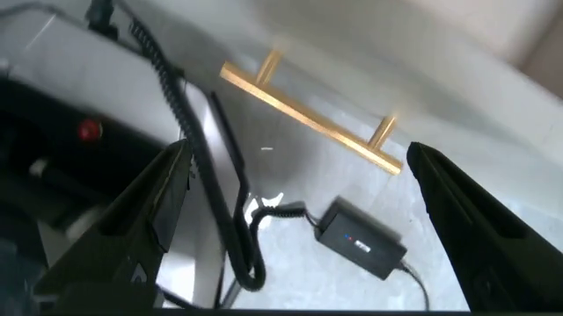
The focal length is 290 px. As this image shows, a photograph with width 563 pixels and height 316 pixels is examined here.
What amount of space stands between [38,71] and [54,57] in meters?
0.036

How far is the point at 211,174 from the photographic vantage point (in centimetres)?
43.0

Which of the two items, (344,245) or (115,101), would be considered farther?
(344,245)

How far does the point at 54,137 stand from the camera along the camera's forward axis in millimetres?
460

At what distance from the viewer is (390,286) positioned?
0.772 metres

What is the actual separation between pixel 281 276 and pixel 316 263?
105 mm

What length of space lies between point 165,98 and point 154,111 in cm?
4.2

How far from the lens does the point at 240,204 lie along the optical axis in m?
0.470

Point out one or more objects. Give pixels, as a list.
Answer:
- gold handle [307, 111]

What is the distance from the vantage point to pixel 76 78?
42.8cm

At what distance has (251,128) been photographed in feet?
2.294

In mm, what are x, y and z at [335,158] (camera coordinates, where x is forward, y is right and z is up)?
(703, 138, -7)

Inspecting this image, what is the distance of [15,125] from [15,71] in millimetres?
86

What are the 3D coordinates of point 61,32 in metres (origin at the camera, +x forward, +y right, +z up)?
(0.412, -0.314, 0.178)

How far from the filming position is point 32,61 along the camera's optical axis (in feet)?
1.389

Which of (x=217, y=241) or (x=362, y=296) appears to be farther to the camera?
(x=362, y=296)

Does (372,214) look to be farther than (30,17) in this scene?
Yes

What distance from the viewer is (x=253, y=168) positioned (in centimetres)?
72.9
